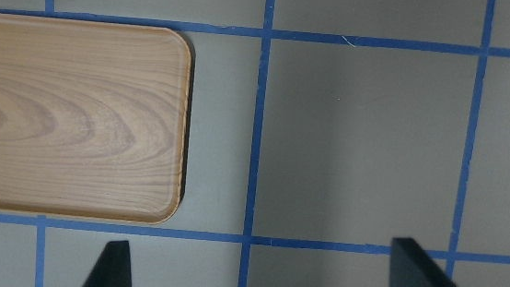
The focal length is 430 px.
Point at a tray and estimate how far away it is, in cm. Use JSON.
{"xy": [57, 115], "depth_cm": 48.7}
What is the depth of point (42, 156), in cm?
49.3
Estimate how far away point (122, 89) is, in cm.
48.3
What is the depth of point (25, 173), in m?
0.496
